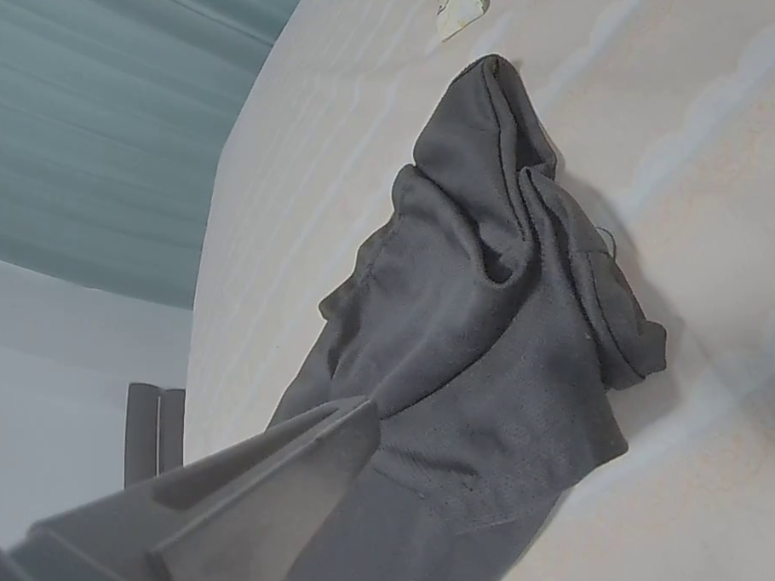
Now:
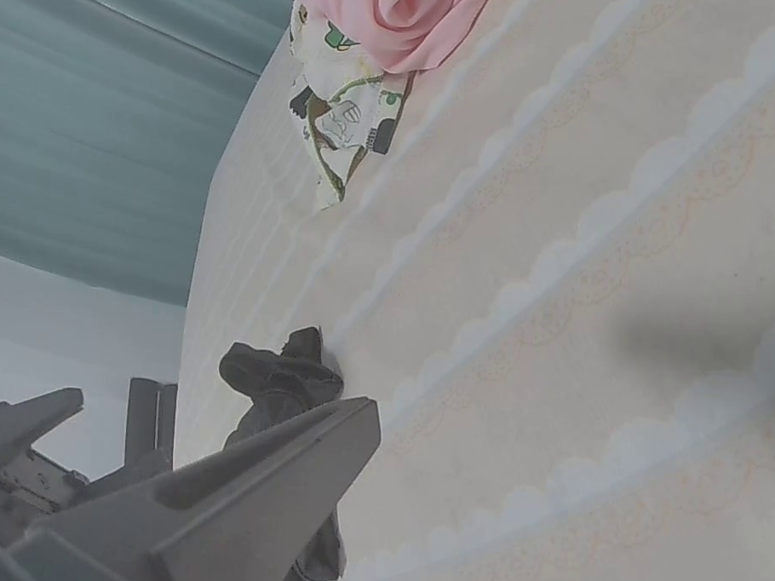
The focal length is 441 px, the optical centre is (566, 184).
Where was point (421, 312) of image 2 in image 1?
[714, 7]
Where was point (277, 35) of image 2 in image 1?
[289, 3]
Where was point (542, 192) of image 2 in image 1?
out of view
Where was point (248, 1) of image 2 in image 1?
out of view
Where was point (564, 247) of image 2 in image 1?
out of view
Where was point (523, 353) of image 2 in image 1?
out of view
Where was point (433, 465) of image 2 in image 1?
out of view
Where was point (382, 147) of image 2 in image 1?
out of view
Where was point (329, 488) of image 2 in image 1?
on the gripper
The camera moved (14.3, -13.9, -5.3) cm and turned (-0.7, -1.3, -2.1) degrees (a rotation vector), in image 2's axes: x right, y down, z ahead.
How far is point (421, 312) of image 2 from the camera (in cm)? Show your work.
In image 1: (714, 7)
Lens distortion: too large to triangulate
Depth by eye: about 22.1 cm
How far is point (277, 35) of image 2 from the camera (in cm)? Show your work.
In image 1: (289, 3)
Lens distortion: too large to triangulate
Depth by eye: about 140.2 cm
